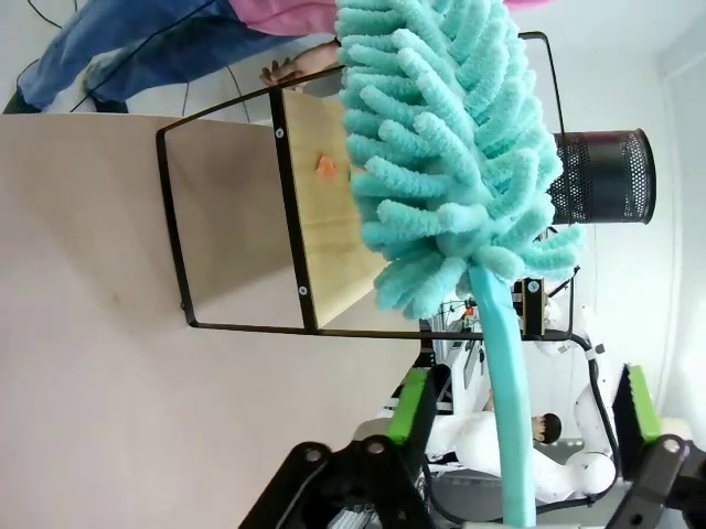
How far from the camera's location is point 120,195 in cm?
33.1

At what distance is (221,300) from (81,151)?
0.820 feet

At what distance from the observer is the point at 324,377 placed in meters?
0.790

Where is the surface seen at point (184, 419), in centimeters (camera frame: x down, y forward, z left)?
(15.3, 40.5, 20.0)

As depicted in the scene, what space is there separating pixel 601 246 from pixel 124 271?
289.4cm

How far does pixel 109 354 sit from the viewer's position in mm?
312

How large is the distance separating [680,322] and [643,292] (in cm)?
45.4

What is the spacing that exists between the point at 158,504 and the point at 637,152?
0.565 meters

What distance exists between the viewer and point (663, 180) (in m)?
2.225

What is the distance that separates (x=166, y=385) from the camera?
383mm

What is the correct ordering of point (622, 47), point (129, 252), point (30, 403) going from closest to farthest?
point (30, 403) → point (129, 252) → point (622, 47)

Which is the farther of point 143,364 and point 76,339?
point 143,364

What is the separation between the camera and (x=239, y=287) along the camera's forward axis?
513 mm

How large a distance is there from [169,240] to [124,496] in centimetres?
27.2

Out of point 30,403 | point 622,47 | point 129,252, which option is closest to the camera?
point 30,403

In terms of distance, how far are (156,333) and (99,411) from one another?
10.9 cm

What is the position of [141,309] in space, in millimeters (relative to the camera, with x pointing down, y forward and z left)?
(25, 359, 220)

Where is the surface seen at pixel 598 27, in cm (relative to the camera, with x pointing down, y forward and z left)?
(-185.0, 207.1, -170.4)

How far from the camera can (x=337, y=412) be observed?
818 millimetres

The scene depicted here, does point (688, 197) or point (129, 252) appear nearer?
point (129, 252)

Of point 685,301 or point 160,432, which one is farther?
point 685,301

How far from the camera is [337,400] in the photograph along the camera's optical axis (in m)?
0.820

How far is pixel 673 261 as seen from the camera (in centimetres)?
233.5
